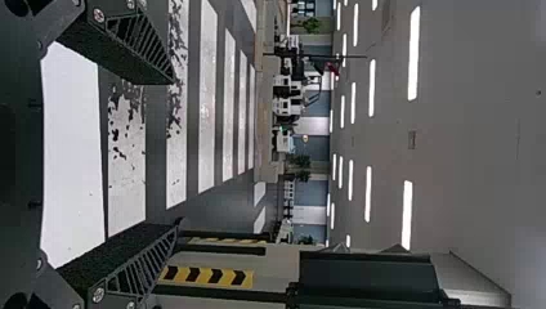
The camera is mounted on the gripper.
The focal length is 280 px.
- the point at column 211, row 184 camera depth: 3.6 m
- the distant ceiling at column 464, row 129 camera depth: 2.6 m
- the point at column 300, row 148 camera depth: 13.4 m
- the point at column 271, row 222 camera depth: 10.3 m
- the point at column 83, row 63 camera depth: 0.5 m
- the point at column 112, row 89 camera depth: 1.7 m
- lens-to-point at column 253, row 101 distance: 6.2 m
